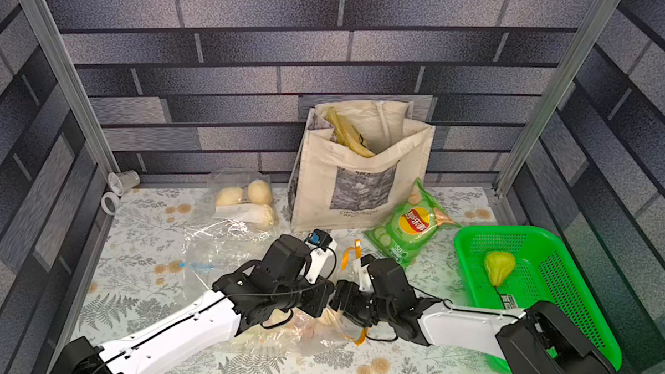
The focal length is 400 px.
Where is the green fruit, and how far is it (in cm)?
(498, 264), 98.8 cm
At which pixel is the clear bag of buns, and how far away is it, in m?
(245, 198), 1.139 m
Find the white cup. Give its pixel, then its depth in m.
(119, 182), 1.169 m
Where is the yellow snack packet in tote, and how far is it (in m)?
(344, 133), 0.974 m
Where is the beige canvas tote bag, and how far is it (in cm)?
(355, 163), 90.2 cm
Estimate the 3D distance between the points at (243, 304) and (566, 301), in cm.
80.1
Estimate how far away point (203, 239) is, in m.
1.068
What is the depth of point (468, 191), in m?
1.217
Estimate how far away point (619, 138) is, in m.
0.826
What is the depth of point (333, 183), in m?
0.996
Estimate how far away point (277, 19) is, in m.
0.899
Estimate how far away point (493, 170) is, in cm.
124.4
